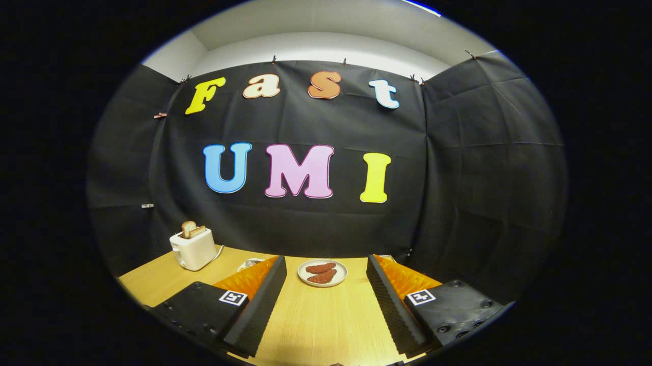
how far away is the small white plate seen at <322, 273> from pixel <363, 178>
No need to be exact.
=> 57 cm.
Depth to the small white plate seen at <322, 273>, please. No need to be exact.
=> 60 cm.
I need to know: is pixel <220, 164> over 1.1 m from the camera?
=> No.
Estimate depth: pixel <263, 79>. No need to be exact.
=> 77 cm.
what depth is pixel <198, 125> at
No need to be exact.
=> 72 cm.
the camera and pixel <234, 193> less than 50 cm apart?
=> No.
